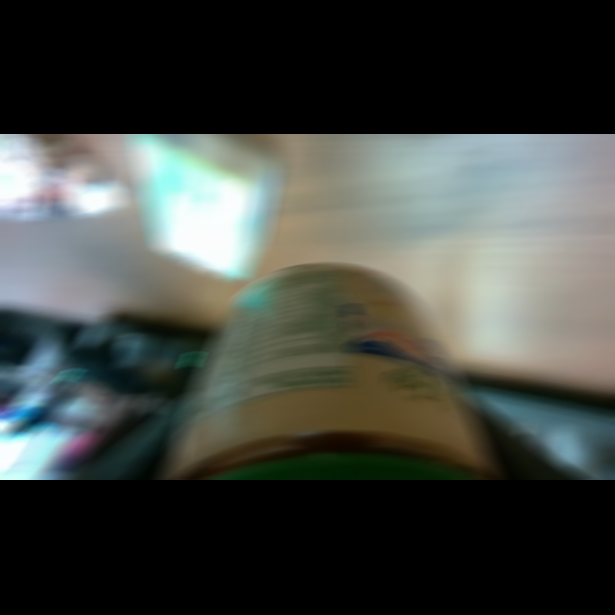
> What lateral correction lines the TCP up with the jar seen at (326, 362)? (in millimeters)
left: 2 millimeters
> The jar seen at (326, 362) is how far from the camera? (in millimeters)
69 millimeters
